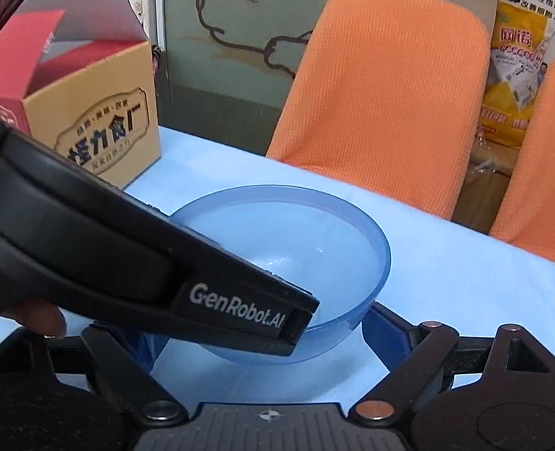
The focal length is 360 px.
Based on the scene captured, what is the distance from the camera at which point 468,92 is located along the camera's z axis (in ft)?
1.747

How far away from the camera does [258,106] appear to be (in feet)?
4.535

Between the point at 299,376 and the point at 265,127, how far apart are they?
133.8 cm

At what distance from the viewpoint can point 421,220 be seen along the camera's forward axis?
10.78 inches

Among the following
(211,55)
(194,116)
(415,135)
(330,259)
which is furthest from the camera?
(194,116)

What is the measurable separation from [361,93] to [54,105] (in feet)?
1.882

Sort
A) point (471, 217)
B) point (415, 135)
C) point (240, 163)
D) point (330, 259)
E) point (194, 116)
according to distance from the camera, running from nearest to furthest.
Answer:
point (330, 259), point (240, 163), point (415, 135), point (471, 217), point (194, 116)

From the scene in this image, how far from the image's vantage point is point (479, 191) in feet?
2.688

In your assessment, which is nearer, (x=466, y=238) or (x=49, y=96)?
(x=49, y=96)

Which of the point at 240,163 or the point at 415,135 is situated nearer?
the point at 240,163

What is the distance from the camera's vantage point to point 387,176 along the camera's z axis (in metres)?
0.669

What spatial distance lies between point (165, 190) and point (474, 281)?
0.806 ft

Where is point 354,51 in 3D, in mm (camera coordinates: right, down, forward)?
(145, -326, 618)

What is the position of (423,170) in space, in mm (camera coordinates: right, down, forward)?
(264, -99, 615)

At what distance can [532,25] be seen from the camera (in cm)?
70.2

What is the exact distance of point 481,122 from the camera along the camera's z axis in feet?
2.765

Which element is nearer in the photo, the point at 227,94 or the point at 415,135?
the point at 415,135

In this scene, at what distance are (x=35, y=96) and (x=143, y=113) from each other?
10.6 centimetres

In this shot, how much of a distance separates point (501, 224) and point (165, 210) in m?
0.613

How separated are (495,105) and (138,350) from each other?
39.75 inches

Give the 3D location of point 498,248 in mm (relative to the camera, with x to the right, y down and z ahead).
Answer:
(177, 19, 253)

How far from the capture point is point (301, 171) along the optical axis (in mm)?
313

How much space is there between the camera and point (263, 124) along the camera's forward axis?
1.423m
